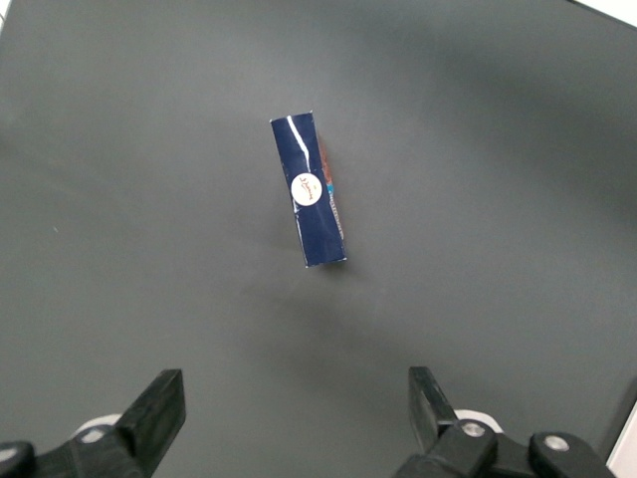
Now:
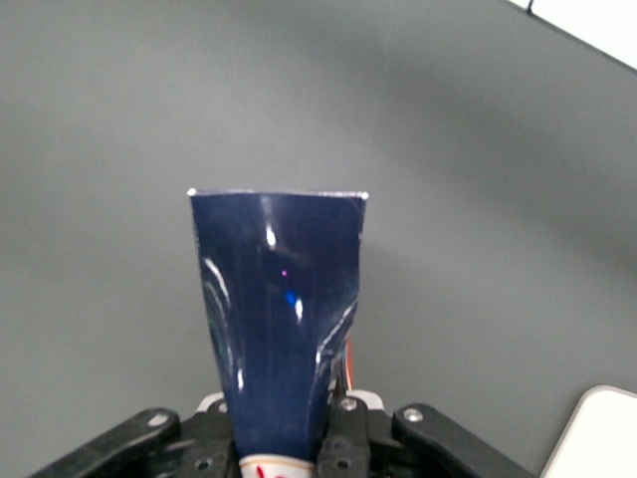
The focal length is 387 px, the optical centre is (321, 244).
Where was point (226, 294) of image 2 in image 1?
moved
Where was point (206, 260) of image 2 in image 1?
moved
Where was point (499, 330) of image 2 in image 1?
[547, 329]
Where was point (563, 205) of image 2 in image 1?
[621, 201]
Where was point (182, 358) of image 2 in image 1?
[218, 328]
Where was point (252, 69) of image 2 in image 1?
[316, 50]
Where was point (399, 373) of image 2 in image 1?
[438, 367]
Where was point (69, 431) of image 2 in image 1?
[99, 393]
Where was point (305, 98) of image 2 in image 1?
[363, 79]
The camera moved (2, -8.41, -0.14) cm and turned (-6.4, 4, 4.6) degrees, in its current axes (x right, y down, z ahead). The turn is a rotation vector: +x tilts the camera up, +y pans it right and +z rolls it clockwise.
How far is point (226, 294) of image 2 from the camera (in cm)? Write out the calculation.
Same point in image 1: it moved, so can't triangulate
Depth by eye ≈ 8.9 cm
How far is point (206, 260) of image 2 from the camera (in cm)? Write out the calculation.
Same point in image 1: it moved, so can't triangulate
Depth by eye ≈ 9.0 cm
